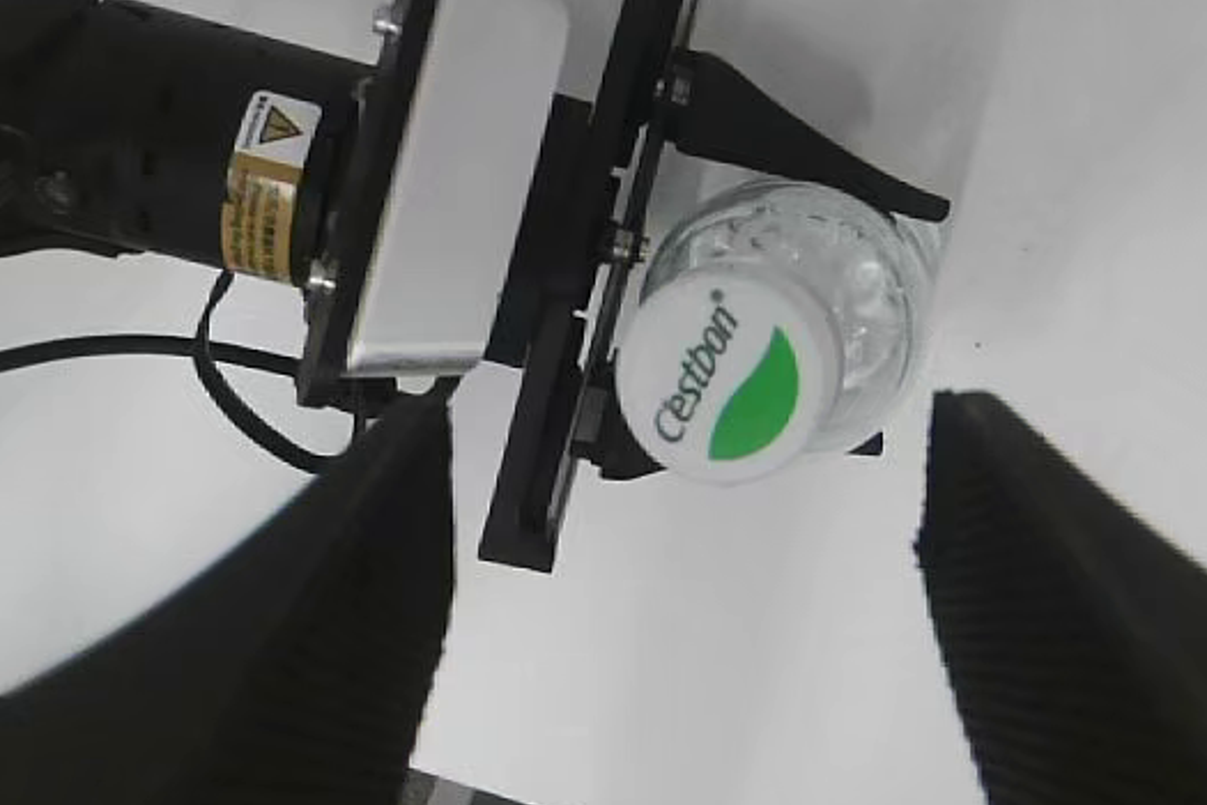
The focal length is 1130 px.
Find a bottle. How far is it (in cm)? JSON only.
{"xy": [775, 341], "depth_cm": 15.5}
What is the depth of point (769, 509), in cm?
34.3
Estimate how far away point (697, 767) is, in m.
0.361
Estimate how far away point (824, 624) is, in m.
0.344
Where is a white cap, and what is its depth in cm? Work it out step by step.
Position in the image: (729, 364)
Endpoints: (679, 469), (776, 274)
Size in the image = √((776 - 679)² + (469 - 274)²) = 218 px
Physical size ≈ 3.1 cm
Depth = focal length · physical size / size in the image = 1130 · 3.1 / 218 = 16.1 cm
